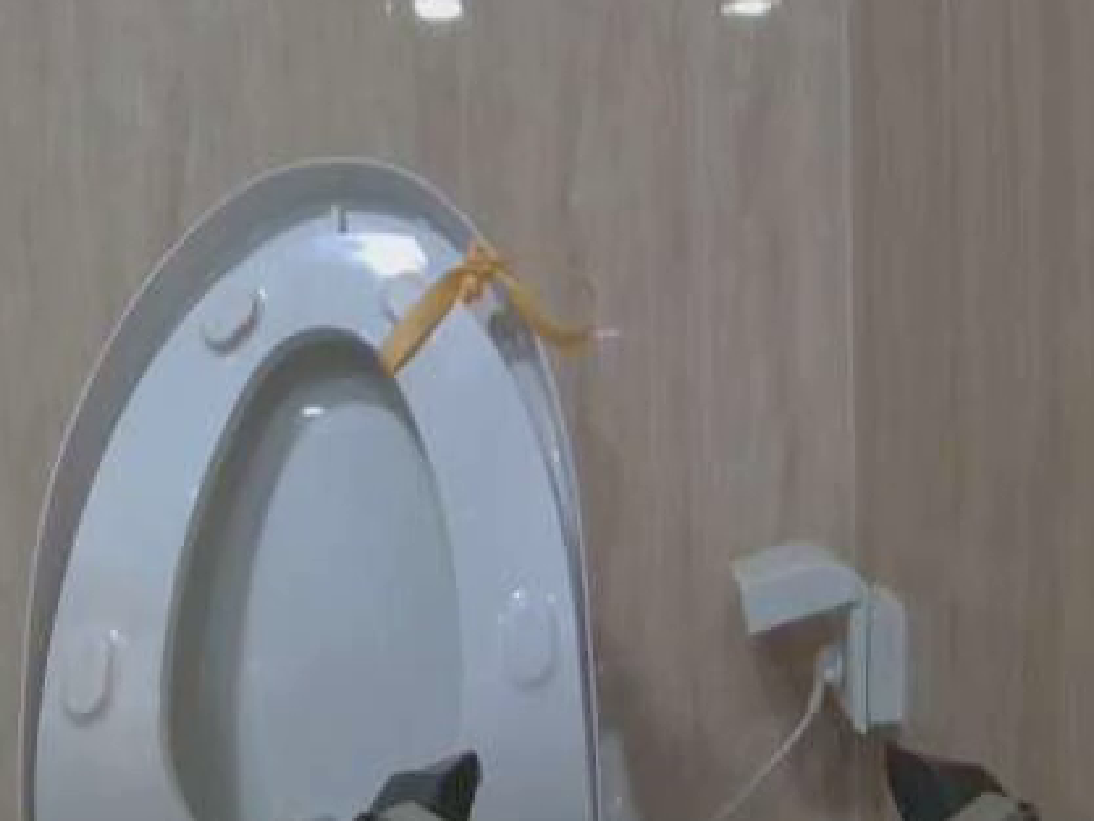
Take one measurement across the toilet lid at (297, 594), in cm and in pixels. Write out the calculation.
Real size ≈ 36.1 cm
Edge pixels: (29, 610), (582, 579)
Size in pixels = √((582 - 29)² + (610 - 579)²) = 554 px
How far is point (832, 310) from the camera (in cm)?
93.2
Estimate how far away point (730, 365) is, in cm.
93.0
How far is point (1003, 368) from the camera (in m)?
0.604
